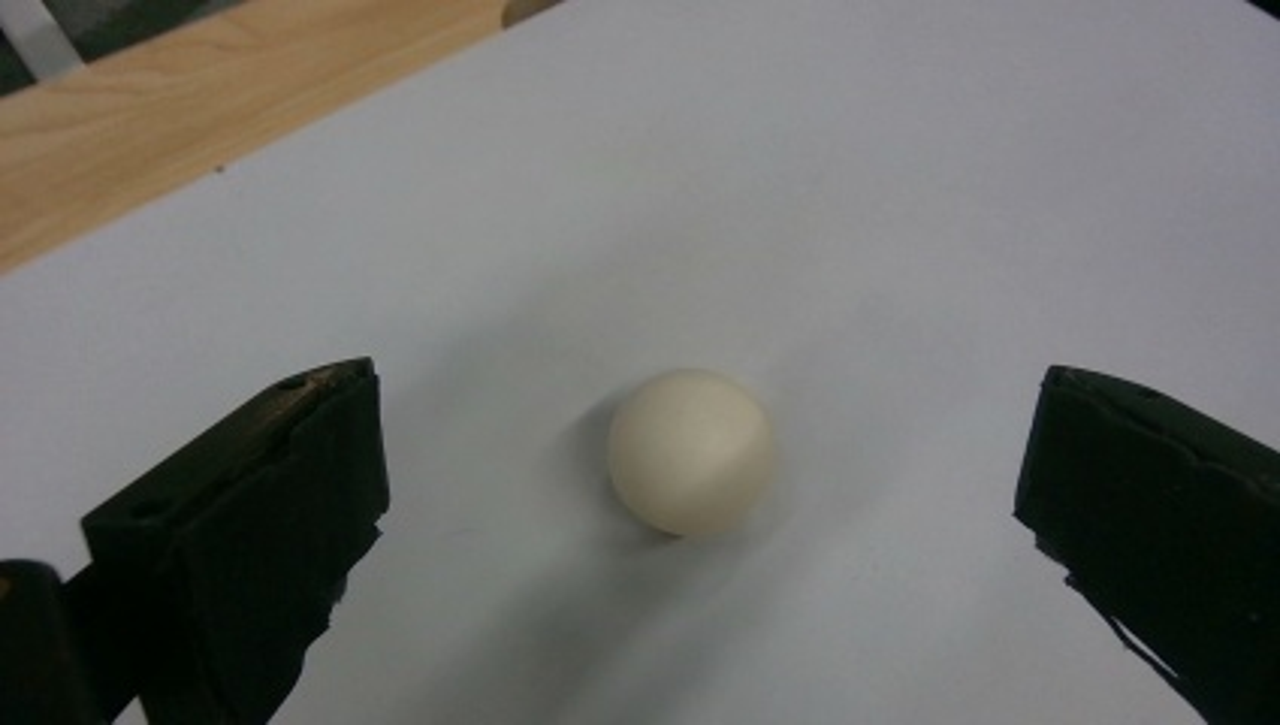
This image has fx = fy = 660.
Question: How wide is the cream ball from the gripper's point of view?
Answer: 4.1 centimeters

